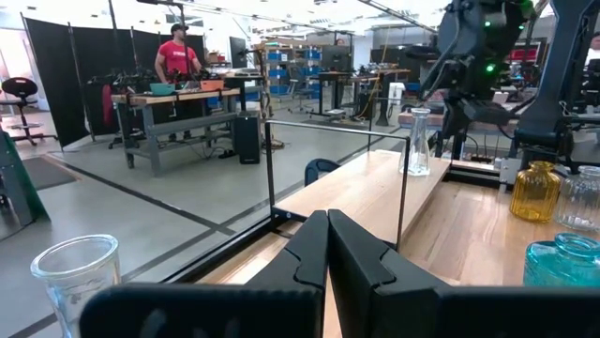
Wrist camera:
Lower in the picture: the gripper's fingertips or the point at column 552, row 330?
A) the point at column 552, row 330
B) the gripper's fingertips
A

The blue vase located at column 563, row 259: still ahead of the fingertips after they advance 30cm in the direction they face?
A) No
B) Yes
A

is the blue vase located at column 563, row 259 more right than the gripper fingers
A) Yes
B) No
A

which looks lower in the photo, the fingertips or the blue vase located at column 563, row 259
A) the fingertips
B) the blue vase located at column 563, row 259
B

